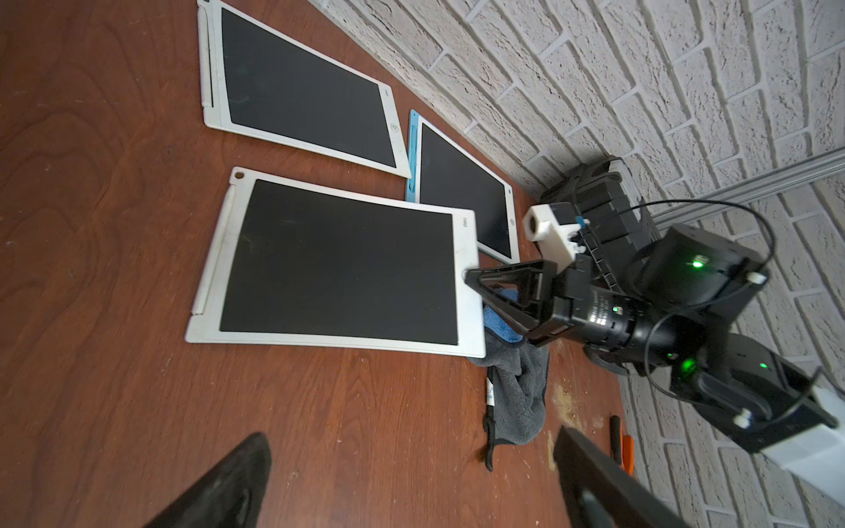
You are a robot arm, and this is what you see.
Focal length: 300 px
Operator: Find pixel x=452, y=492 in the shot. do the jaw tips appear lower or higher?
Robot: higher
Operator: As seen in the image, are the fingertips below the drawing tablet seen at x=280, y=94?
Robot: yes
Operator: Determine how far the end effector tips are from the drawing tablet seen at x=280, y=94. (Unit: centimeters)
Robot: 37.8
